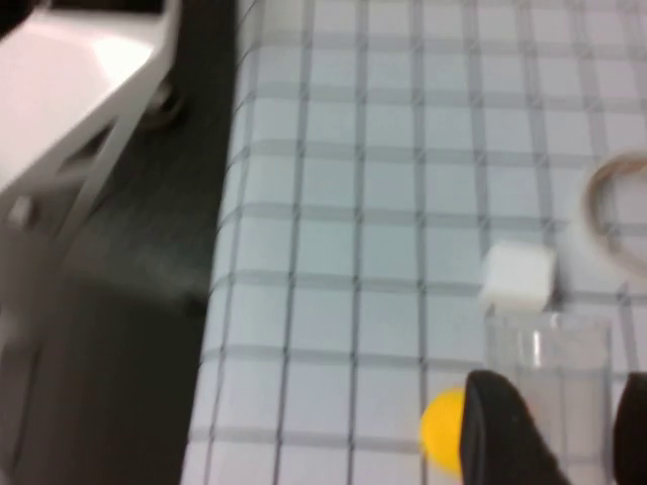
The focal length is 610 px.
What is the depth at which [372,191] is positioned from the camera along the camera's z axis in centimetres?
47.1

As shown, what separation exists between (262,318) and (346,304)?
2.37 inches

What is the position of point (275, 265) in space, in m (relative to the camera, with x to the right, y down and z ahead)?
(-0.029, 0.011, 0.445)

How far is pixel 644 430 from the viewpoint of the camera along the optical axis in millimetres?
106

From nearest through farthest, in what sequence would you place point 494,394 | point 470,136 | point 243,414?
point 494,394
point 243,414
point 470,136

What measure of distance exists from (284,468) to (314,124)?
0.262 m

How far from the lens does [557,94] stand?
1.670 ft

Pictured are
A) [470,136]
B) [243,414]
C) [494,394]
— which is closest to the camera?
[494,394]

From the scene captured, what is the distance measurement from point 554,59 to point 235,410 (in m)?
0.388

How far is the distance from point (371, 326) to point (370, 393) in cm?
4.6

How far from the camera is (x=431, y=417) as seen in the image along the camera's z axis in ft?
1.240

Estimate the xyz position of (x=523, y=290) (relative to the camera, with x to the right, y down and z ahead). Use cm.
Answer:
(14.7, 2.8, 43.4)

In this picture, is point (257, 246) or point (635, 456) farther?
point (257, 246)

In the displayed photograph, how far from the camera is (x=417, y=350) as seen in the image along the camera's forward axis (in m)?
0.423

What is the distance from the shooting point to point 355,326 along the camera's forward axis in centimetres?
42.8

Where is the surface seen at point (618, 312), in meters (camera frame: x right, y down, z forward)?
(0.215, 0.044, 0.437)

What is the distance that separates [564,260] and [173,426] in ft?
1.905

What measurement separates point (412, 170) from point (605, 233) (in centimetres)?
14.9

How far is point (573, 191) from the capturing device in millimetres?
473

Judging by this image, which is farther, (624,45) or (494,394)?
(624,45)

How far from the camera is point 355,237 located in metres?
0.455

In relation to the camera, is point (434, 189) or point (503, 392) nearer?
point (503, 392)

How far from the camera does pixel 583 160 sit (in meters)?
0.484
